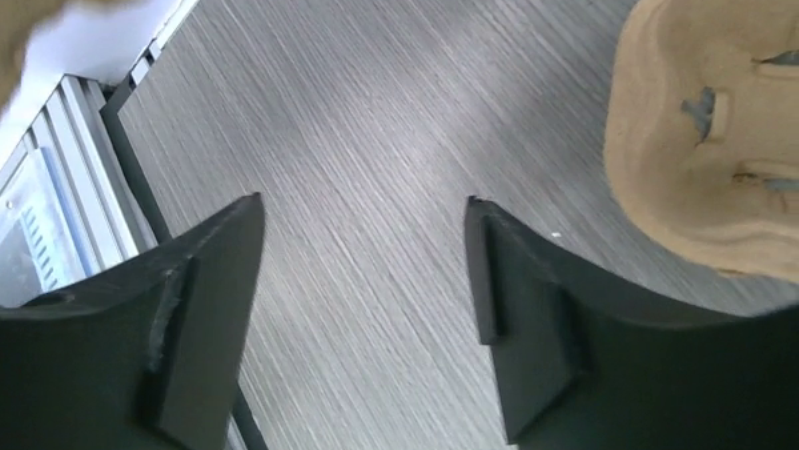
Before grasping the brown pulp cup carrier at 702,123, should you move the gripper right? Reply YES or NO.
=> YES
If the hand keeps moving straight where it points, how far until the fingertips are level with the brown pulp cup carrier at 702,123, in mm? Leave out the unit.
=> 56
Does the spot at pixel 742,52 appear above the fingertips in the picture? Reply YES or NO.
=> YES
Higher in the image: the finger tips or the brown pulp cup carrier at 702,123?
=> the brown pulp cup carrier at 702,123
